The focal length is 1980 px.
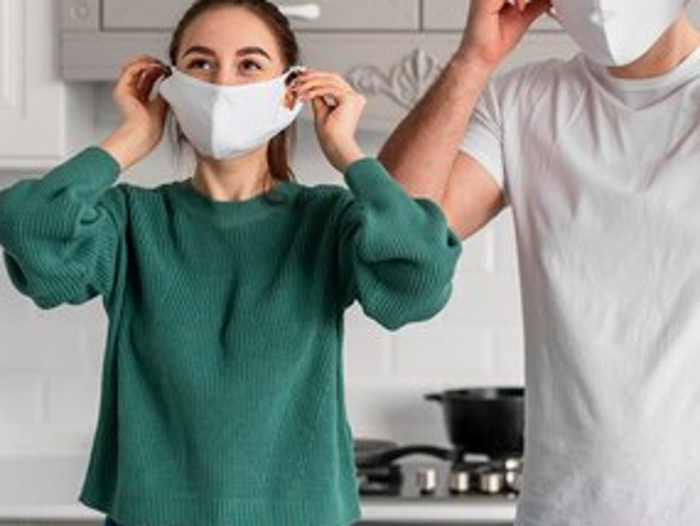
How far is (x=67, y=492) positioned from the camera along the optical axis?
3.44 m

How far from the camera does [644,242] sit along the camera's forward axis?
2.27m

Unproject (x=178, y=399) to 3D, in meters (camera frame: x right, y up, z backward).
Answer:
(-0.19, -0.15, -2.20)

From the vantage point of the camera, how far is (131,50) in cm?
354

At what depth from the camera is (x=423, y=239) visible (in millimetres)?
2179

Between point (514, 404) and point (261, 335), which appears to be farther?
point (514, 404)

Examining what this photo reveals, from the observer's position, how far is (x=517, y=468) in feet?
11.1

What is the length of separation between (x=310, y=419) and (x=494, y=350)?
5.62ft

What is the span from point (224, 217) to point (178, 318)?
0.45 feet

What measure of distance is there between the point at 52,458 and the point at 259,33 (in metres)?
1.75

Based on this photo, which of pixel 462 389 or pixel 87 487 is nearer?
pixel 87 487

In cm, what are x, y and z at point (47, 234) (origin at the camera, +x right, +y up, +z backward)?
(-33, 3, -220)

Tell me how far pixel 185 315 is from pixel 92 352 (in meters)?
1.74

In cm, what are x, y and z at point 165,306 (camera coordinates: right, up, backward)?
(-21, -5, -224)

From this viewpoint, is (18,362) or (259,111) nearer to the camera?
(259,111)

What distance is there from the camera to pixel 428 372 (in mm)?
3901

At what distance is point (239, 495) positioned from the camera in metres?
2.16

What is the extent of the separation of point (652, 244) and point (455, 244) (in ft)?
0.75

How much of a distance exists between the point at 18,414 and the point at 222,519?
6.13 feet

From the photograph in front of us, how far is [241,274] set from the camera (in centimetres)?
225

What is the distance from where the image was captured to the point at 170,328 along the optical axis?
7.30 feet
